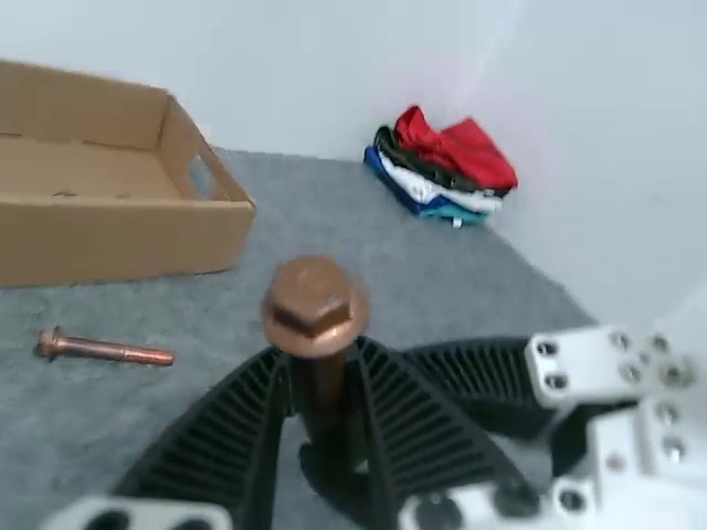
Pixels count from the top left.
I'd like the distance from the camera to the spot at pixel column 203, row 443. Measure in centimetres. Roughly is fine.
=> Depth: 9 cm.
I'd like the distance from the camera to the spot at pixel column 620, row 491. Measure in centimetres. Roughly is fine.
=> Depth: 10 cm.
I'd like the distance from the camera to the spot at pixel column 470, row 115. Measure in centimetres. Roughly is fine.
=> Depth: 82 cm.
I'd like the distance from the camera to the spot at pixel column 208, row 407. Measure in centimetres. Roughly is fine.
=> Depth: 10 cm.
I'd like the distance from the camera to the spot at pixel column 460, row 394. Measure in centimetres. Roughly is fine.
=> Depth: 13 cm.
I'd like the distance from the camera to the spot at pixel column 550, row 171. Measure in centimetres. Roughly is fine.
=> Depth: 73 cm.
